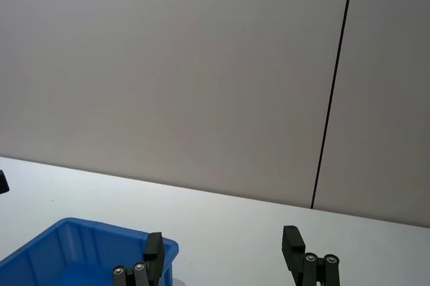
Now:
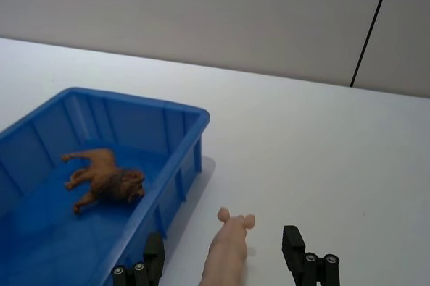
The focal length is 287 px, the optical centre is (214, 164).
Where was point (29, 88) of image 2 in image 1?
[30, 209]
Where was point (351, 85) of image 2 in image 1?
[311, 207]
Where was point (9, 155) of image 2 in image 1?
[1, 284]
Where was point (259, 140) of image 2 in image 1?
[227, 261]
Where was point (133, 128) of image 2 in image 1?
[115, 254]
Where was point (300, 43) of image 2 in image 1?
[265, 172]
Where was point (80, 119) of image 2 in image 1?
[69, 245]
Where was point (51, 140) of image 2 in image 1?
[41, 265]
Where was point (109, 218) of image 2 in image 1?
out of view
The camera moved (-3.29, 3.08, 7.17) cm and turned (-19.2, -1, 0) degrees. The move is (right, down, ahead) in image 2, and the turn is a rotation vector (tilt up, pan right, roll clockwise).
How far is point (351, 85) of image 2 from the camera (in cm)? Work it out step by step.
Match in image 1: (311, 207)
Lens distortion: small
With the camera's turn undone = (311, 207) rotated by (19.2, 1, 0) degrees = (317, 110)
Disparity in x = 317 − 351 = -34 px
Pixels from centre = 317 − 214 = 103 px
Depth = (focal length × move right − pixels from centre × move ahead) / disparity = (287 × (-3.29) − 103 × 7.17) / (-34) = (-944.23 − 738.51) / (-34) = -1682.74 / (-34) = 49.5 cm
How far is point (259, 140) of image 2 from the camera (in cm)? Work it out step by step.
Match in image 1: (227, 261)
Lens distortion: small
With the camera's turn undone = (227, 261) rotated by (19.2, 1, 0) degrees = (231, 161)
Disparity in x = 231 − 259 = -28 px
Pixels from centre = 231 − 214 = 17 px
Depth = (focal length × move right − pixels from centre × move ahead) / disparity = (287 × (-3.29) − 17 × 7.17) / (-28) = (-944.23 − 121.89) / (-28) = -1066.12 / (-28) = 38.1 cm
